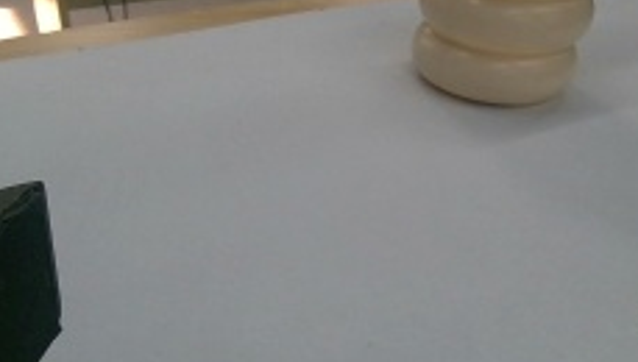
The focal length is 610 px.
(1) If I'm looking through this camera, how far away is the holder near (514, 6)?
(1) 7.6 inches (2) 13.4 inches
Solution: 2
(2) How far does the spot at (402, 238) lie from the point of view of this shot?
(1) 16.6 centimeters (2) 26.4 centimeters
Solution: 2
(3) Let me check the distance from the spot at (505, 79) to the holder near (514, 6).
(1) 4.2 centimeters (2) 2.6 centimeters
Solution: 1
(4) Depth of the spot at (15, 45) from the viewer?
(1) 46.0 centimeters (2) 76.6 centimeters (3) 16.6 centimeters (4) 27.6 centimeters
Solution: 1
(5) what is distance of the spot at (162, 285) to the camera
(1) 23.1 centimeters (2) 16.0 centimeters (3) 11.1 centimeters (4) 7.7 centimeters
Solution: 1
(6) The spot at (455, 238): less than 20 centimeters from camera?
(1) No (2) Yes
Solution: 1
